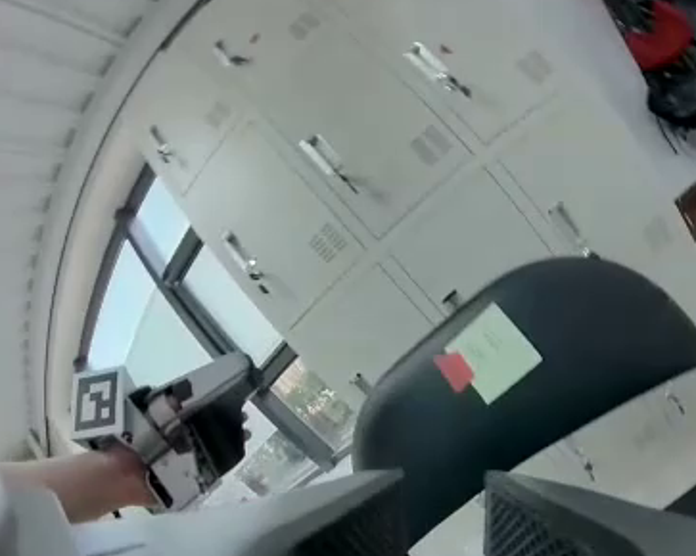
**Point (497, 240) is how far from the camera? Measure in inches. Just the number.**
20.7

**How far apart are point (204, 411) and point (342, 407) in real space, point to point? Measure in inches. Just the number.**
56.1

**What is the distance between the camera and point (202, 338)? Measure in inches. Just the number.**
67.2

